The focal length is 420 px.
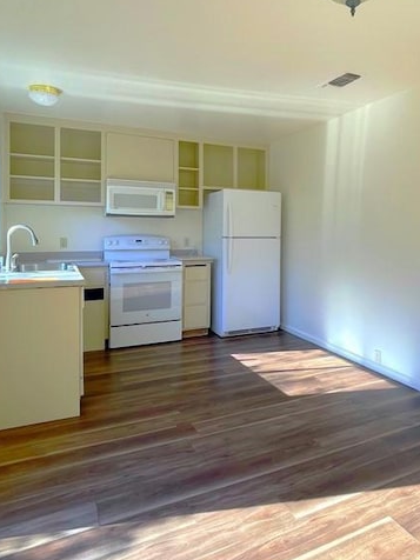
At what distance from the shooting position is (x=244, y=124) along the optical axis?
4439mm

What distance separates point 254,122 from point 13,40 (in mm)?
2409

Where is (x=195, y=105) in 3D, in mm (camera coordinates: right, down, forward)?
(-109, -1653, 3830)

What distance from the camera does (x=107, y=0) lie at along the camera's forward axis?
211 centimetres

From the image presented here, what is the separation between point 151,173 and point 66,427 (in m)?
3.09

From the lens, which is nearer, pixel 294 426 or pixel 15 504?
pixel 15 504

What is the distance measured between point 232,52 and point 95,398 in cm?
272

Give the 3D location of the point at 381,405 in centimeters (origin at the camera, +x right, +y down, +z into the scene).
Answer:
(128, 91, 301)

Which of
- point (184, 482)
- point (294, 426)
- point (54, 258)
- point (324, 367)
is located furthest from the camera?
point (54, 258)

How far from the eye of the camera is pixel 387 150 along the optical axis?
11.1 feet

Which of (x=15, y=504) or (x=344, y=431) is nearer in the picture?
(x=15, y=504)

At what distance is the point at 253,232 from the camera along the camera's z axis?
4963mm

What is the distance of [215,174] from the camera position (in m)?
5.46

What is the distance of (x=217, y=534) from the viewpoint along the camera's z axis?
1891 mm

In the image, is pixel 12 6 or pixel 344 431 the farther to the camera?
pixel 344 431

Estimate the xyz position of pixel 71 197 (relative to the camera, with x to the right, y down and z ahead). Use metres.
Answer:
(-1.52, -0.97, 4.93)

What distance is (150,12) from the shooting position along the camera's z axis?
85.9 inches

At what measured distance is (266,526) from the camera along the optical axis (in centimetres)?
191

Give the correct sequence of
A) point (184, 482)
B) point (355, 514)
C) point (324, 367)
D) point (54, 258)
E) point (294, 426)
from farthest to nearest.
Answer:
point (54, 258) → point (324, 367) → point (294, 426) → point (184, 482) → point (355, 514)

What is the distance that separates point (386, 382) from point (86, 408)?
2363 millimetres

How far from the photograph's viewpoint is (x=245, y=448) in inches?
101

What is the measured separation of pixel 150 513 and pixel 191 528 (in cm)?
23

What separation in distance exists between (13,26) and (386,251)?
10.2ft
